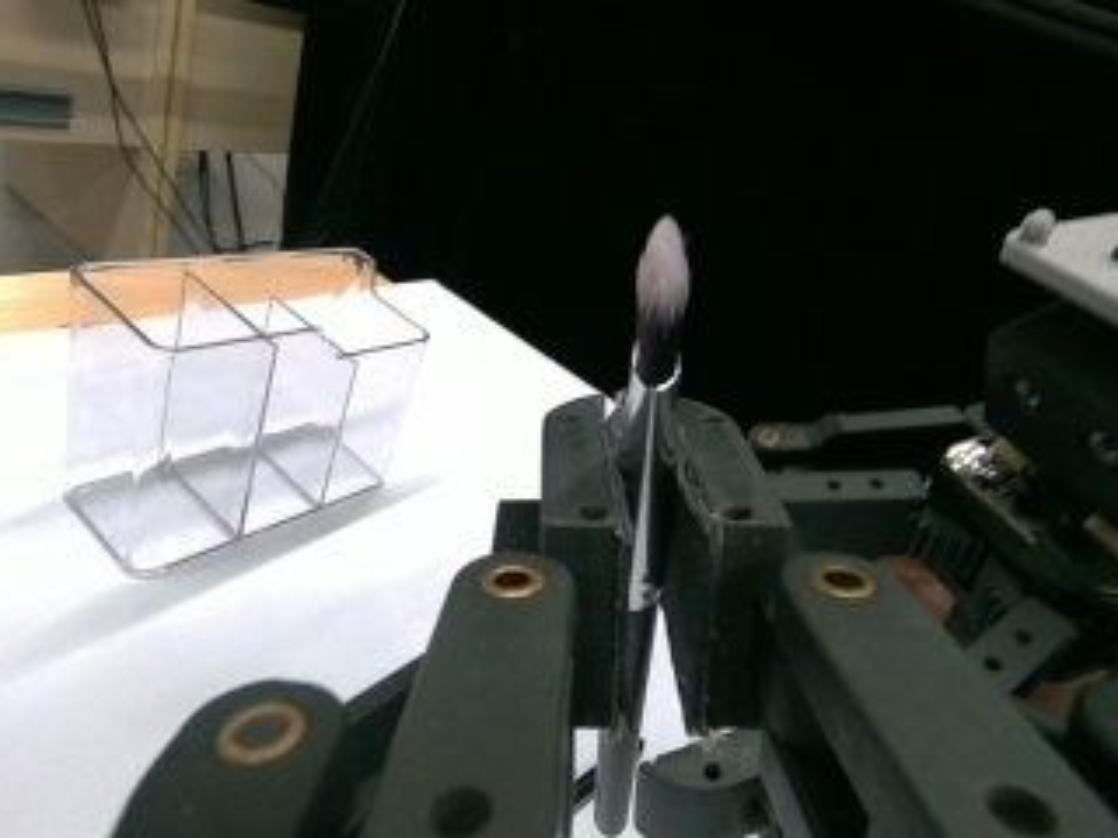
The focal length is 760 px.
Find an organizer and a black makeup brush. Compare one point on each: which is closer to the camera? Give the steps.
Organizer: at (235, 403), depth ≈ 26.7 cm
Black makeup brush: at (662, 288), depth ≈ 8.1 cm
Comparison: 8.1 < 26.7
Answer: black makeup brush
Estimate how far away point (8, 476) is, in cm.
29.9
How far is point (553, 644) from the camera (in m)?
0.063
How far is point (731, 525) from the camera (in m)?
0.076
